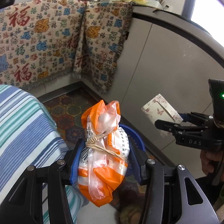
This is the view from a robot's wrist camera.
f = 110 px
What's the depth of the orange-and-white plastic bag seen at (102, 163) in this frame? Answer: ~8.7 centimeters
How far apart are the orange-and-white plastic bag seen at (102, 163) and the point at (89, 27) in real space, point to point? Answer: ~77.5 centimeters
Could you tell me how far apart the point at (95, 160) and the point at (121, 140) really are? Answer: ~3.3 centimeters
